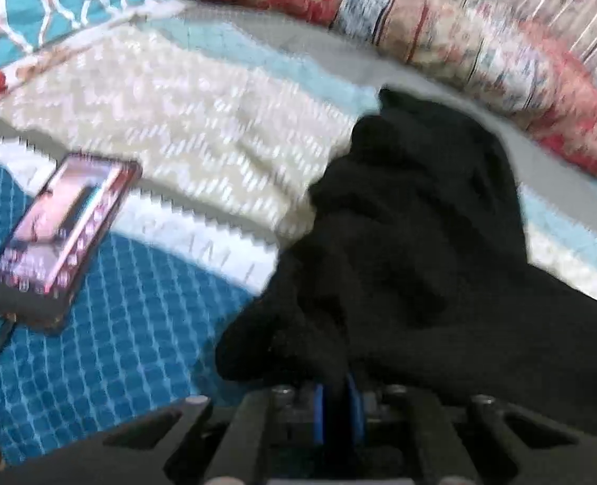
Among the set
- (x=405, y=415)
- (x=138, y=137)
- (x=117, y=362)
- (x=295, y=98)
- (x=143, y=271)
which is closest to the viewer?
(x=405, y=415)

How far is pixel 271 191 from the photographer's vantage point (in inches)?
12.64

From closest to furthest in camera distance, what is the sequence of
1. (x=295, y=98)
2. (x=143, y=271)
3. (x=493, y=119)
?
(x=143, y=271), (x=295, y=98), (x=493, y=119)

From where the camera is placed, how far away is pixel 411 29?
585 mm

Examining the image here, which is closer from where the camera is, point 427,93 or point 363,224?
point 363,224

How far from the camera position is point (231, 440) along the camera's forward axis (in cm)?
7.3

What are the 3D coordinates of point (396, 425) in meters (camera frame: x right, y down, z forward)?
(0.024, 0.046, 0.090)

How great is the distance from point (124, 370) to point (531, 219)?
0.50m

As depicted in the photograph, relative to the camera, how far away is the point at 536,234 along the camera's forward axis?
442mm

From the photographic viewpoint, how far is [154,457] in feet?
0.21

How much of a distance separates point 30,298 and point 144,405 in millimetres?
102

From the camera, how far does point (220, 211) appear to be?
0.29m

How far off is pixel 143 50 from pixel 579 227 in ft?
2.24

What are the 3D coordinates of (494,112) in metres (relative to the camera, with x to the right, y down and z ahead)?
(0.360, -0.254, 0.649)

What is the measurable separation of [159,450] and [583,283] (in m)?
0.52

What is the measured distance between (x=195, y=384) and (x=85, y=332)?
0.07 metres

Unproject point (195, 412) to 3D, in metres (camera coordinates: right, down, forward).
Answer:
(-0.025, 0.040, 0.085)

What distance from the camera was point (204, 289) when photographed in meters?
0.25

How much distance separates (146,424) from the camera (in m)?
0.08

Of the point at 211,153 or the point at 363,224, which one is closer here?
the point at 363,224

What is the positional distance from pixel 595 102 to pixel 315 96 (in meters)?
0.59

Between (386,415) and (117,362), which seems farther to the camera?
(117,362)

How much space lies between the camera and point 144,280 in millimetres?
240
